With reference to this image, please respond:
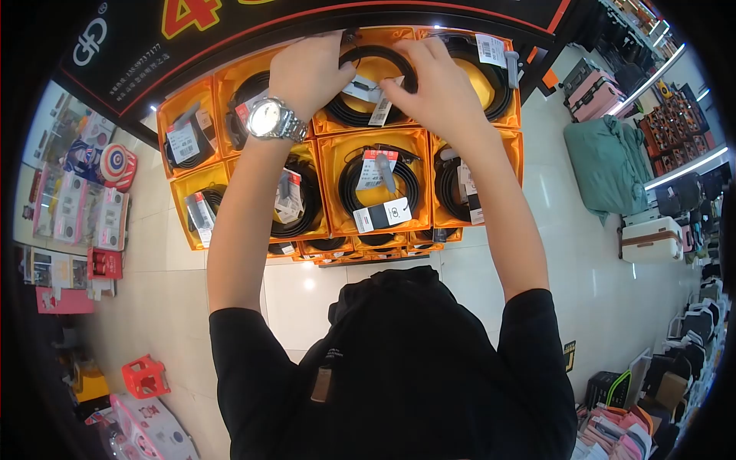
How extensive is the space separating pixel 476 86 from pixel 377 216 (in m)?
0.264

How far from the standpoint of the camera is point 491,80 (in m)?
0.274

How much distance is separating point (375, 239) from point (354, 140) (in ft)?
1.096

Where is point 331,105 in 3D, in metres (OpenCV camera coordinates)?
(-0.061, -0.181, 0.279)

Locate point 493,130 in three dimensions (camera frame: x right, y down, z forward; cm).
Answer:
(12.3, -11.5, 20.9)

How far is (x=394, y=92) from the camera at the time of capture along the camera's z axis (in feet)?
0.712

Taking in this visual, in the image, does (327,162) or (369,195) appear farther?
(369,195)

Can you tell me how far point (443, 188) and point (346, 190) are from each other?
141 mm

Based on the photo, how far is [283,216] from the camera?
38.3 cm

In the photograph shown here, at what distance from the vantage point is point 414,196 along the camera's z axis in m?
0.342

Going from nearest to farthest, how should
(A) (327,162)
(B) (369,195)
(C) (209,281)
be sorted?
(C) (209,281), (A) (327,162), (B) (369,195)

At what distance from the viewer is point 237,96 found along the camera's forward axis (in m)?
0.256

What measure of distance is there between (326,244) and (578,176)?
2.178 meters

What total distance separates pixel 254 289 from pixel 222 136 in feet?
0.788

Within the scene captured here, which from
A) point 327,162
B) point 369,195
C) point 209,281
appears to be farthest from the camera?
point 369,195

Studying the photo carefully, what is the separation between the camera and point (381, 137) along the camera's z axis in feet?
1.145

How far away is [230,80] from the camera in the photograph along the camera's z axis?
0.259m

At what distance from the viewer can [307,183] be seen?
0.334 m

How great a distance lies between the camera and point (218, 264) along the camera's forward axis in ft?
0.695

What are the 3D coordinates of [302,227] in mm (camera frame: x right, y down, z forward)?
(-115, -20, 355)

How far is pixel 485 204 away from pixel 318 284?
4326 mm
